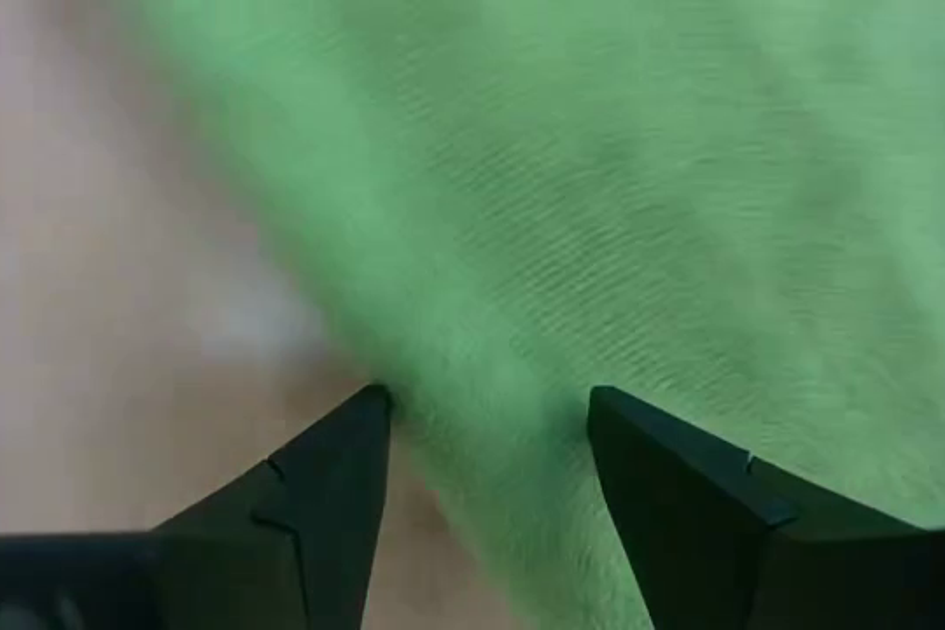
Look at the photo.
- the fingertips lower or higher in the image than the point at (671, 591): Higher.
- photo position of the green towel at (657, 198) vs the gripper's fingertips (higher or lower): Higher.
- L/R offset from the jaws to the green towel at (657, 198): 3 centimeters right.
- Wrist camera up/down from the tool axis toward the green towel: Up.
